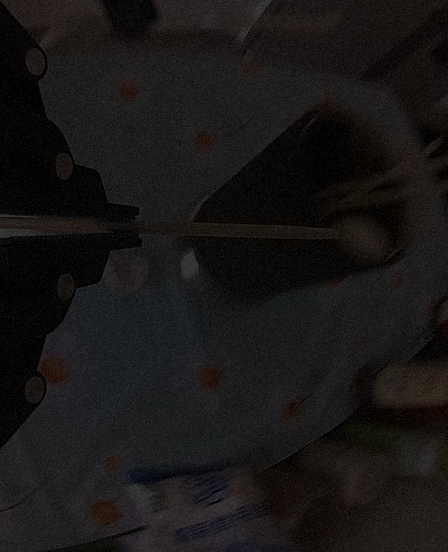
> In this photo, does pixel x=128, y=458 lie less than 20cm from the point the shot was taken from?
No
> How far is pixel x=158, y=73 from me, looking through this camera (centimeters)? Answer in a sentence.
I'd estimate 32.2cm.
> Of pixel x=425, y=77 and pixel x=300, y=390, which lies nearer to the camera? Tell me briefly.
Pixel x=300, y=390.
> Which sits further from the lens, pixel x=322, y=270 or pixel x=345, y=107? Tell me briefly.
Pixel x=345, y=107, by depth.
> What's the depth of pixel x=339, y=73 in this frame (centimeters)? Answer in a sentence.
It's about 116.5cm away.
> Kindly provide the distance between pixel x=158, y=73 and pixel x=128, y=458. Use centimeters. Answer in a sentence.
I'd say 39.2cm.
